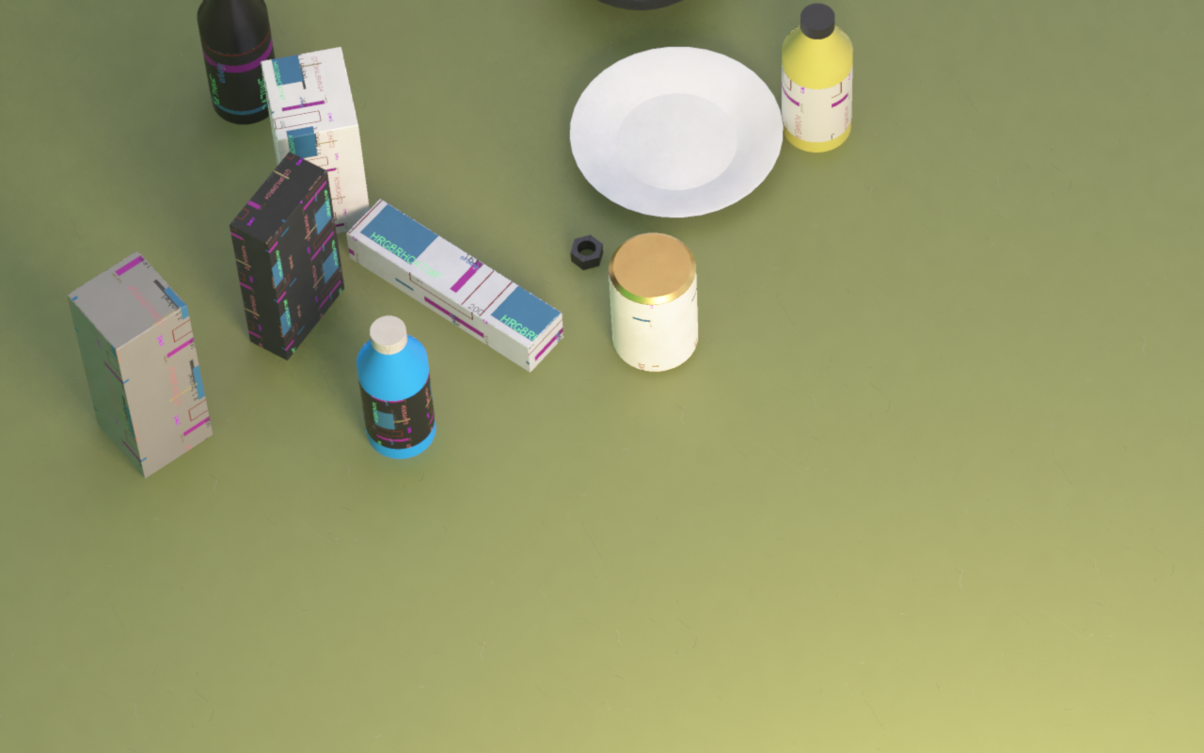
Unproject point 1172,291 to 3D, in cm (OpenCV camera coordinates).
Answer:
(49.5, -7.4, 379.1)

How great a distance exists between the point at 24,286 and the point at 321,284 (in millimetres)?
272

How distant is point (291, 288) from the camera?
372.0cm

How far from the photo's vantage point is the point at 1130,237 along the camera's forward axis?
3.825 m

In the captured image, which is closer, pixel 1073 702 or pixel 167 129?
pixel 1073 702

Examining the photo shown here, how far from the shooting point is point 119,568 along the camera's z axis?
144.54 inches

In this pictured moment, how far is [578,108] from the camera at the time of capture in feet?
12.796

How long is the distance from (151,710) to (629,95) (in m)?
0.734

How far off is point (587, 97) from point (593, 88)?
0.035ft

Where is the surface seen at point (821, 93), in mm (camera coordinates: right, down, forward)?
(192, -247, 3817)

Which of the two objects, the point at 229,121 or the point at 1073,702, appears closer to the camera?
the point at 1073,702

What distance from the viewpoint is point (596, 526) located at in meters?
3.678

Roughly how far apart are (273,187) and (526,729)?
505mm

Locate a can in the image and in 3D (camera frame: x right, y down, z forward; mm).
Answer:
(654, 302), at (44, -62, 3673)

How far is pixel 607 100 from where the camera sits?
3913mm

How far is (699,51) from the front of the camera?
3931mm

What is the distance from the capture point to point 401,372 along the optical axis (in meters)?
3.630
